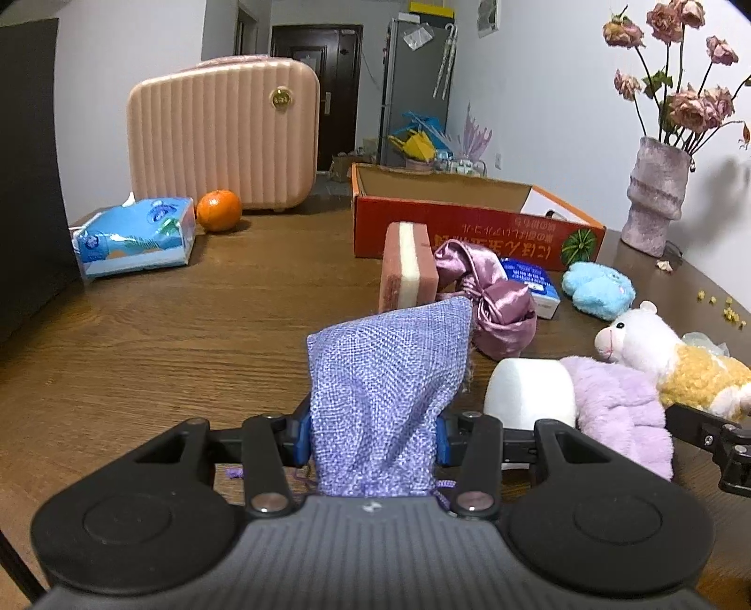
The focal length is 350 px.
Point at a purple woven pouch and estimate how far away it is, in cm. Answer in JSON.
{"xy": [384, 373], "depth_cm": 13.1}
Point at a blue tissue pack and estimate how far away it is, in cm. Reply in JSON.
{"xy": [147, 233], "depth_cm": 31.4}
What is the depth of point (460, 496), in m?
0.063
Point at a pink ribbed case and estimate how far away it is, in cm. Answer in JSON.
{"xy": [207, 128], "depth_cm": 41.5}
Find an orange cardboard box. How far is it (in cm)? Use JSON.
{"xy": [520, 221], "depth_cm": 37.0}
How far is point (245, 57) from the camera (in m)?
0.428
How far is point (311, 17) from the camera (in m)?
3.274
